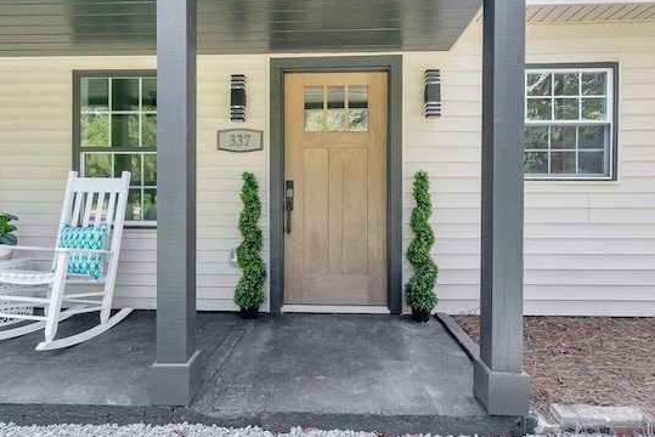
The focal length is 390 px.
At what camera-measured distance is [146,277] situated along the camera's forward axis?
11.4 feet

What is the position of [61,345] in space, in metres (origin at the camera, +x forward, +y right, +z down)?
(2.51, -1.71, 0.81)

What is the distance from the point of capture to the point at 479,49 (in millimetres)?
3260

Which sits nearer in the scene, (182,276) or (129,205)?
(182,276)

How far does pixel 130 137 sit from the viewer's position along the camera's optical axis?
346 centimetres

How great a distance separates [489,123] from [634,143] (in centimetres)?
226

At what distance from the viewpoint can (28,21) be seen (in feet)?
9.01

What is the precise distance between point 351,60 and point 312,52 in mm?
339

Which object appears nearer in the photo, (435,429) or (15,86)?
(435,429)

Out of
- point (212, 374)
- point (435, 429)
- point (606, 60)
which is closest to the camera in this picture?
point (435, 429)

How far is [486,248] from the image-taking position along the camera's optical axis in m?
1.92

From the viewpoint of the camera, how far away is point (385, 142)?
133 inches

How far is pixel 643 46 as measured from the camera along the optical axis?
321 centimetres

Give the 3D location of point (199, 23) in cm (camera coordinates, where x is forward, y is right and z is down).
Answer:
(273, -91, -139)

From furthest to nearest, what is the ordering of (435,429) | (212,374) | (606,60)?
(606,60) → (212,374) → (435,429)

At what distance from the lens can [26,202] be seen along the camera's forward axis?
346 centimetres

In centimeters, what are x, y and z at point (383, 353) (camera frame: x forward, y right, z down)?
(253, 36, 86)

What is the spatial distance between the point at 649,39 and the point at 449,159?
6.18 ft

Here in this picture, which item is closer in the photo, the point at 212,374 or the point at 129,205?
the point at 212,374

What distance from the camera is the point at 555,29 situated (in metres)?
3.22

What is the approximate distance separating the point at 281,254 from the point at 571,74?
9.53 ft

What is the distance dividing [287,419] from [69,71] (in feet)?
11.3

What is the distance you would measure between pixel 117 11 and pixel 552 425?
3.48 m
